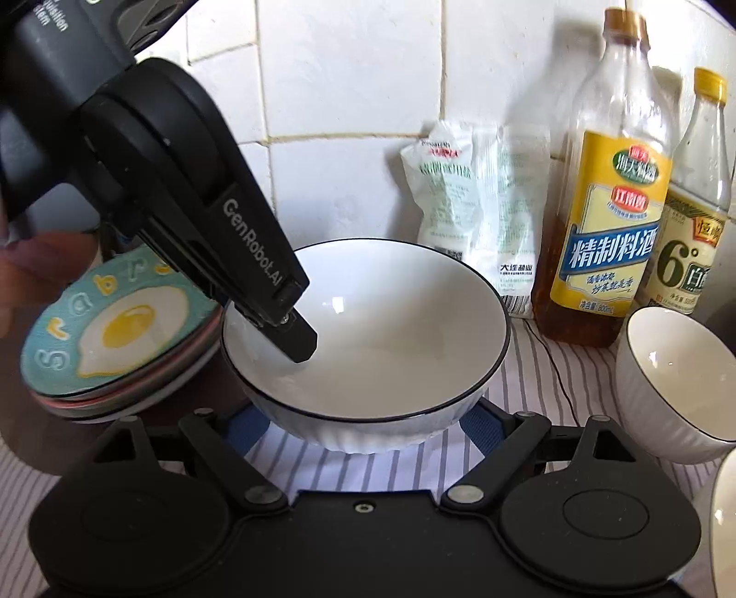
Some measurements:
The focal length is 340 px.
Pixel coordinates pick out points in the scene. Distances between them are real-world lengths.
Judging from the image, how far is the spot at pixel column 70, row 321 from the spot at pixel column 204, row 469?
0.275 meters
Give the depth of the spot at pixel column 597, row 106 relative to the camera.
0.168 meters
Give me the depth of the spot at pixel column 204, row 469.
0.067 meters
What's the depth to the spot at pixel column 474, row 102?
0.209 meters
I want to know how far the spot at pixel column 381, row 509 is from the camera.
0.055 meters
